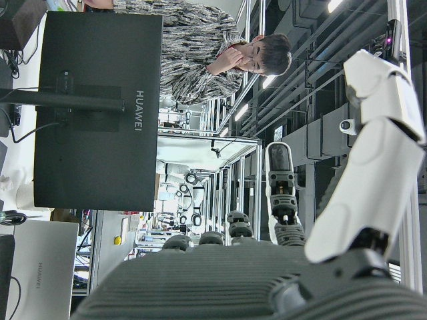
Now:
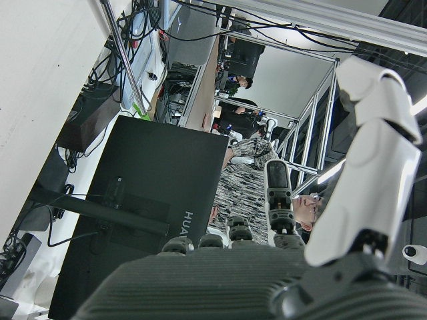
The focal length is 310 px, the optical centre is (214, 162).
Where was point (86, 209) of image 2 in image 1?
[40, 99]
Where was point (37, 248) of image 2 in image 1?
[4, 154]
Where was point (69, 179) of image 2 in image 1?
[15, 83]
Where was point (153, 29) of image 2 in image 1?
out of view
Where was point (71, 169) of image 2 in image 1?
[14, 75]
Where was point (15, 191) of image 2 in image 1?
out of view
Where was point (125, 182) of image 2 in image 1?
[72, 75]
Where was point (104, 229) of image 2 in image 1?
[64, 120]
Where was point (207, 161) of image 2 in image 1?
[146, 42]
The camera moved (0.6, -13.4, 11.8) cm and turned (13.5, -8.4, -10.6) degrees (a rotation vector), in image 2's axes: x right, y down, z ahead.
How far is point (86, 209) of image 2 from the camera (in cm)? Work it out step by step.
Same point in image 1: (40, 99)
Lens distortion: small
Corrected for the turn = (40, 99) rotated by (-13.5, 8.4, 10.6) degrees = (106, 150)
Disparity in y = 150 - 209 = -59 px
Pixels from centre = 150 - 162 = -12 px
Depth = (focal length × move down - pixels from centre × move ahead) / disparity = (310 × (-13.4) - (-12) × 11.8) / (-59) = (-4154 - (-141.6)) / (-59) = -4012.4 / (-59) = 68.0 cm
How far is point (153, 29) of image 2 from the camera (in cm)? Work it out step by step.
Same point in image 1: out of view, so can't triangulate
Depth by eye ≈ 91.2 cm
